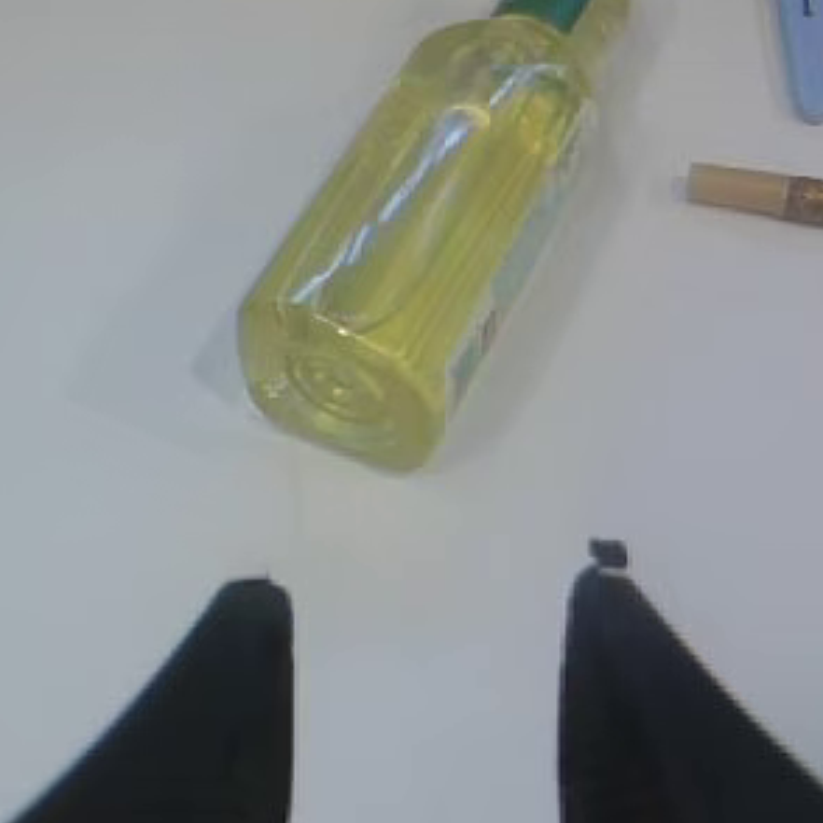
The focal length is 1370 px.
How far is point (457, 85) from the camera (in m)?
0.41
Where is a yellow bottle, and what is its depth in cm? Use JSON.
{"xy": [429, 230], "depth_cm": 37.9}
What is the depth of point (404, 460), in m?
0.39
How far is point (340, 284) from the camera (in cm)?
36.6
